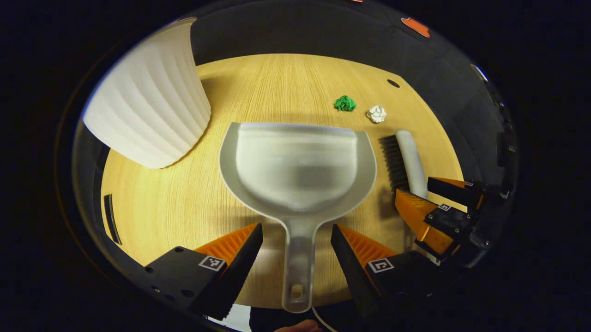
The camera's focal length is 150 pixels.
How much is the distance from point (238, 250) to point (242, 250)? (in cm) 0.3 cm
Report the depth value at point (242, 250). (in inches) 3.6 in
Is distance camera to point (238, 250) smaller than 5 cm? nope
